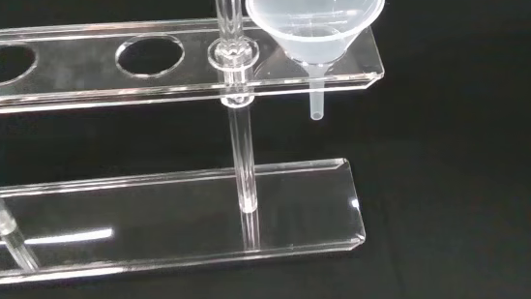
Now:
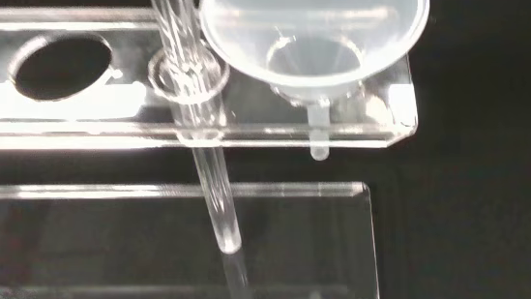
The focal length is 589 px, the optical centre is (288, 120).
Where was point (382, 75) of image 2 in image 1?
[358, 49]
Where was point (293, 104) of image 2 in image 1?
[300, 65]
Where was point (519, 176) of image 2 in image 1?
[459, 147]
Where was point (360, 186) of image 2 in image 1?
[341, 160]
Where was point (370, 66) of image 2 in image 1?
[353, 31]
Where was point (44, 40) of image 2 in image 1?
[129, 42]
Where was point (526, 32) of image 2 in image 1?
[455, 49]
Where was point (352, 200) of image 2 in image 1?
[336, 171]
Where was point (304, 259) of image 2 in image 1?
[305, 214]
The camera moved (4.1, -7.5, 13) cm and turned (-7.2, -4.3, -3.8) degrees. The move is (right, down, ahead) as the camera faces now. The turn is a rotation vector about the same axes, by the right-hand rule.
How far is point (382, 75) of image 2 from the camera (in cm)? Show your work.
Match in image 1: (358, 49)
Lens distortion: small
With the camera's turn undone = (358, 49) rotated by (7.2, 4.3, 3.8) degrees = (413, -22)
Disparity in y = -22 - 75 = -97 px
Pixels from centre = -22 - 120 = -142 px
Depth = (focal length * move down - pixels from centre * move ahead) / disparity = (589 * (-7.5) - (-142) * 13) / (-97) = (-4417.5 - (-1846)) / (-97) = -2571.5 / (-97) = 26.5 cm
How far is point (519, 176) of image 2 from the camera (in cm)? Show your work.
Match in image 1: (459, 147)
Lens distortion: small
With the camera's turn undone = (459, 147) rotated by (7.2, 4.3, 3.8) degrees = (509, 86)
Disparity in y = 86 - 176 = -90 px
Pixels from centre = 86 - 120 = -34 px
Depth = (focal length * move down - pixels from centre * move ahead) / disparity = (589 * (-7.5) - (-34) * 13) / (-90) = (-4417.5 - (-442)) / (-90) = -3975.5 / (-90) = 44.2 cm
